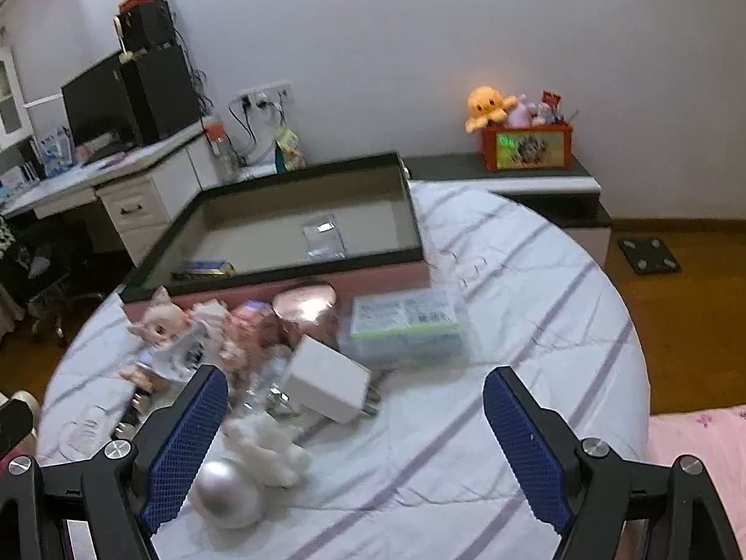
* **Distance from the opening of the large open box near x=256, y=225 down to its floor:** 0.051 m
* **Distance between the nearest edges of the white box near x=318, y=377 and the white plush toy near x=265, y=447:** 0.025 m
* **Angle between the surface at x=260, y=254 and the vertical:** 90°
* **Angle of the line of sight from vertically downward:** 54°
